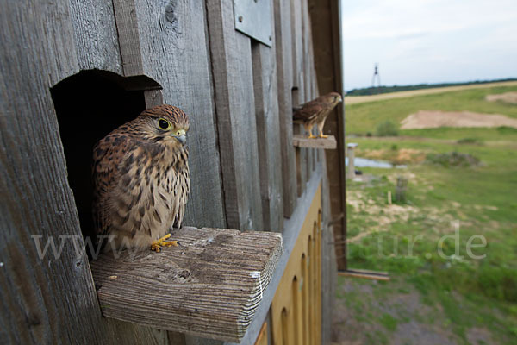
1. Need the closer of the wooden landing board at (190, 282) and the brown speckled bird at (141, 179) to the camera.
the wooden landing board
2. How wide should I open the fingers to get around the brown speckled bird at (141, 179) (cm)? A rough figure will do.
14 centimeters
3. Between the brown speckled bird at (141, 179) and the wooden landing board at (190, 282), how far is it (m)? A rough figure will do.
0.17 meters
